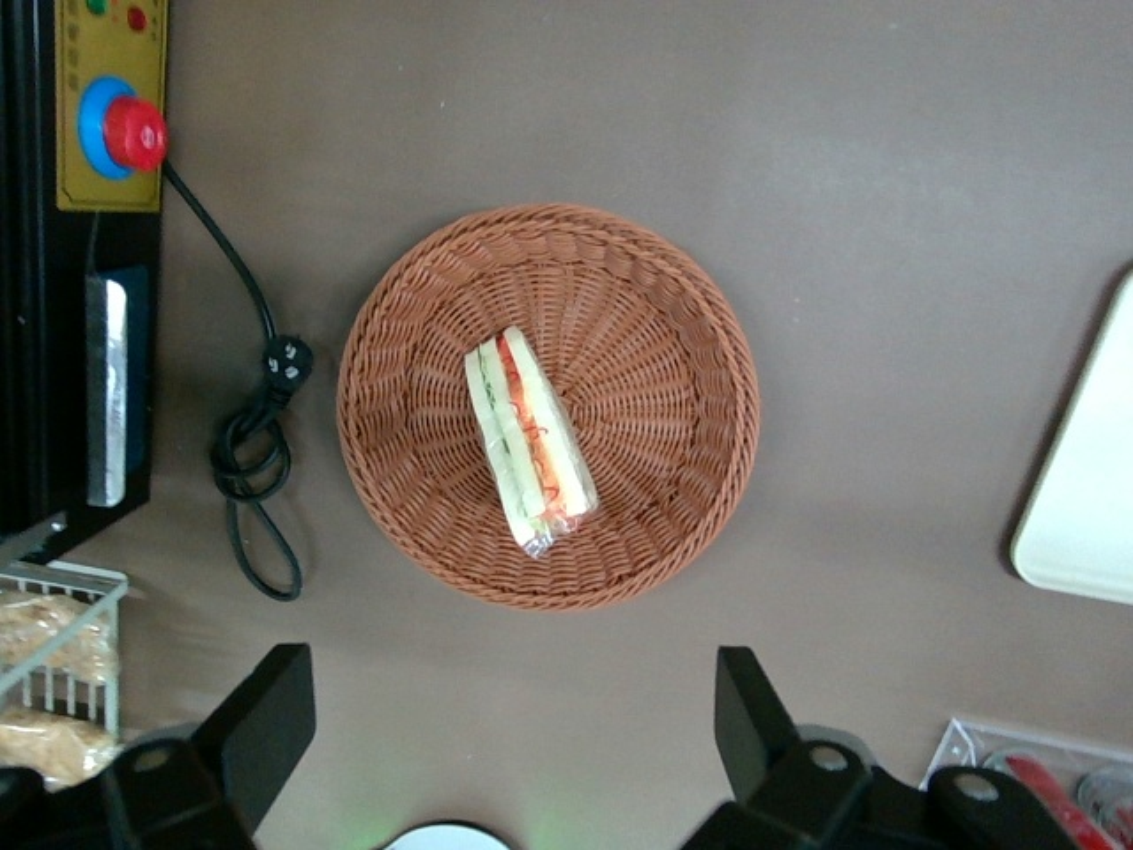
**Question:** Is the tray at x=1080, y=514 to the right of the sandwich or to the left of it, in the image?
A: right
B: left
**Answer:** A

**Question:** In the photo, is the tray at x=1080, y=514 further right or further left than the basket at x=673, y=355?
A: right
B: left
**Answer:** A

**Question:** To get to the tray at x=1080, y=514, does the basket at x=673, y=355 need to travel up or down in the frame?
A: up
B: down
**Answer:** B

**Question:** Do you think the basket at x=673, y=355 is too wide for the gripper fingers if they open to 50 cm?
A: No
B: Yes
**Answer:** A

